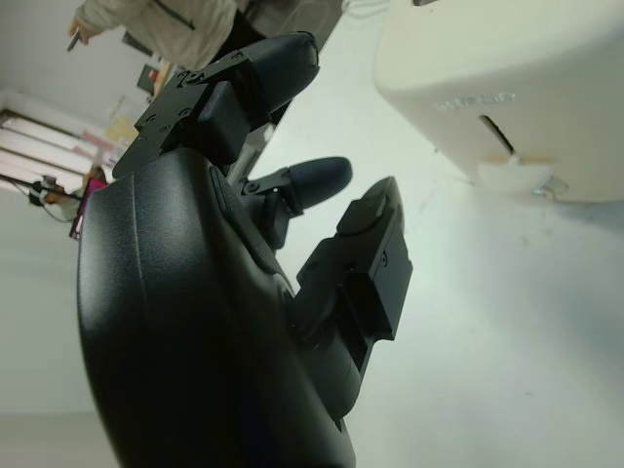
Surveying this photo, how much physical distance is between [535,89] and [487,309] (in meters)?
0.153

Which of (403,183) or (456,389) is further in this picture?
(403,183)

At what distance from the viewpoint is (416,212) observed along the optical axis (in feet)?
0.887

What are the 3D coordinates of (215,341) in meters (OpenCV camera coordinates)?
(-0.014, 0.019, 0.047)

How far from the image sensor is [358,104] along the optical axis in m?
0.384

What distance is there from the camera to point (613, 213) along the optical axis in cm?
16.8

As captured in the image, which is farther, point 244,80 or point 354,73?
point 354,73

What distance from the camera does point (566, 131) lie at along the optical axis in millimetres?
121

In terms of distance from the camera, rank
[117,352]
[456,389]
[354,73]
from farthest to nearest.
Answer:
[354,73] → [456,389] → [117,352]

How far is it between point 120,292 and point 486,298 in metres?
0.230

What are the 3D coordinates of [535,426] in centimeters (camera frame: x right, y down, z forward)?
(13.6, 11.7, 16.5)

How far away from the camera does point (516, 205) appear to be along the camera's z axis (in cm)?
21.1

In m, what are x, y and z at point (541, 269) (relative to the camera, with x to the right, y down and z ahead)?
(0.155, 0.028, 0.188)

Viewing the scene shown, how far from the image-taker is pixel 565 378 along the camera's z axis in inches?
6.40

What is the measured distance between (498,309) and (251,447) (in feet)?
0.696

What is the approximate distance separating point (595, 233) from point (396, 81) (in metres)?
0.154

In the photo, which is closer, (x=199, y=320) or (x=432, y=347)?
(x=199, y=320)

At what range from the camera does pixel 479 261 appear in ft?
0.714

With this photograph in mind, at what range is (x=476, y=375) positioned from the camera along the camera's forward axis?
197 mm

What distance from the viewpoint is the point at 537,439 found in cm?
16.2

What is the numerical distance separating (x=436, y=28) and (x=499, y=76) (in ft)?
0.135

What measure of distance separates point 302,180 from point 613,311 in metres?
0.186

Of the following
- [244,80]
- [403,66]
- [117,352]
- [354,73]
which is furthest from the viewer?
[354,73]
